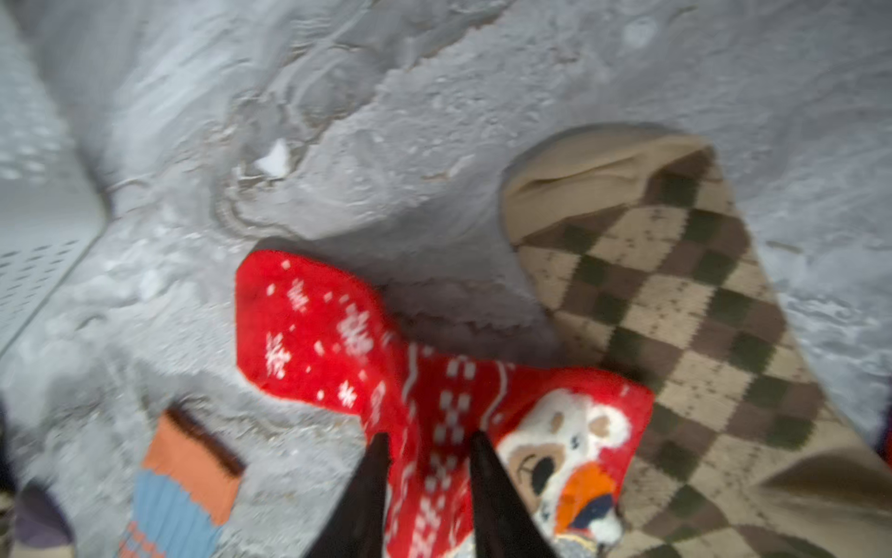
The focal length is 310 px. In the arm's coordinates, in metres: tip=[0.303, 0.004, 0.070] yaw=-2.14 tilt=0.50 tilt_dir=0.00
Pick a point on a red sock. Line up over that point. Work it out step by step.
Red sock: at (323, 349)
Spot straight below the gripper: (442, 439)
Gap right in the picture ≈ -0.066 m
Gap up in the picture ≈ 0.015 m
Picture right, in the arm's axes = (cos(yaw), sin(yaw)) = (cos(-2.14), sin(-2.14)) = (-0.539, -0.842)
Picture up, in the arm's axes = (-sin(yaw), cos(yaw)) = (0.842, -0.539)
Move = gap right * picture right + gap up * picture up = -0.066 * (-0.539, -0.842) + 0.015 * (0.842, -0.539) = (0.048, 0.047) m
New position = tip + move = (0.303, 0.004) + (0.048, 0.047) = (0.351, 0.051) m
Distance to move = sqrt(0.048^2 + 0.047^2) = 0.067 m
Lined up before moving (within 0.02 m)? 0.067 >= 0.02, so no
